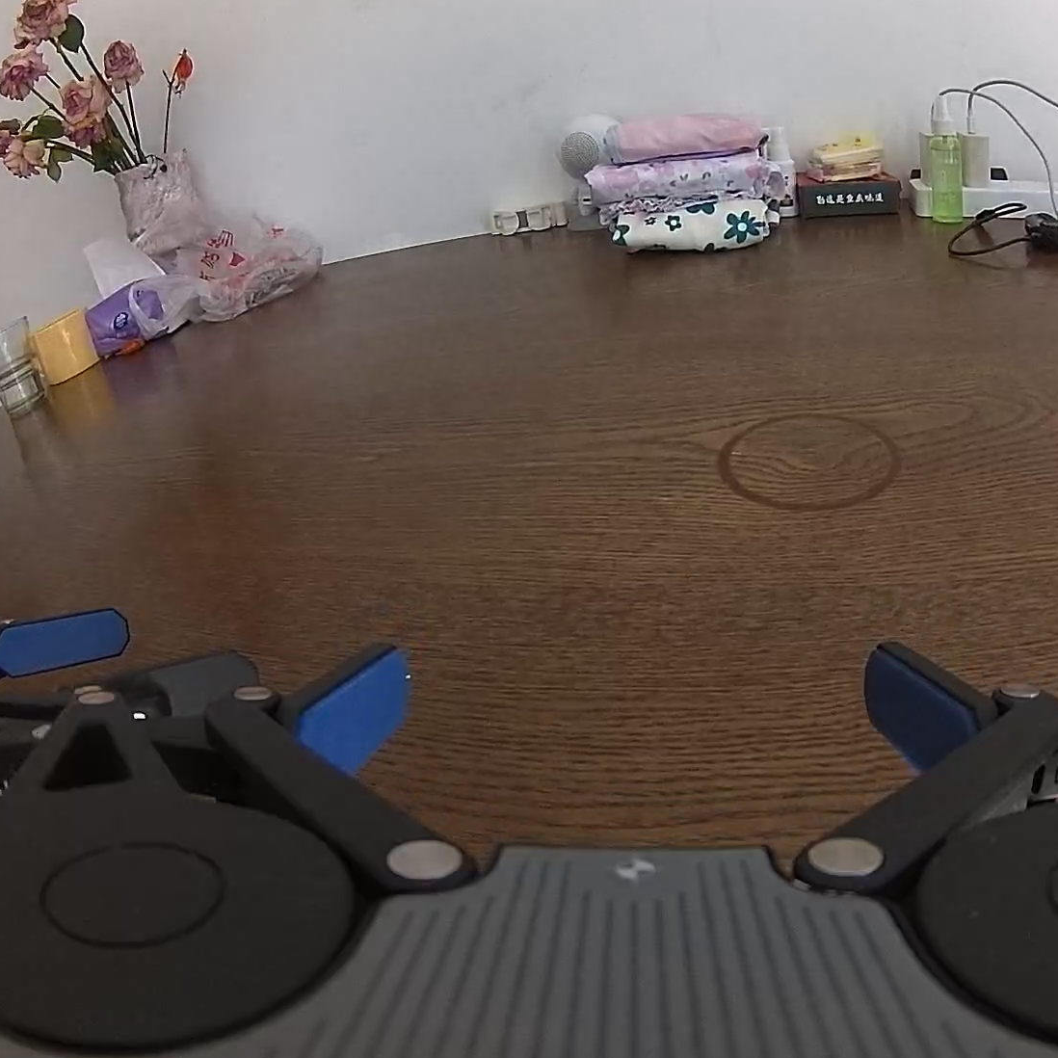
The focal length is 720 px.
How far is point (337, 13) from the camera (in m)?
0.746
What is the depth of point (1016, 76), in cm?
64.8
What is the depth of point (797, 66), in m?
0.705
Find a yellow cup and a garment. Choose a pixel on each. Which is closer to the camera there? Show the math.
Yellow cup: pixel (62, 342), depth ≈ 70.2 cm
Garment: pixel (704, 224), depth ≈ 59.8 cm
Compare the depths: 59.8 < 70.2
Answer: garment
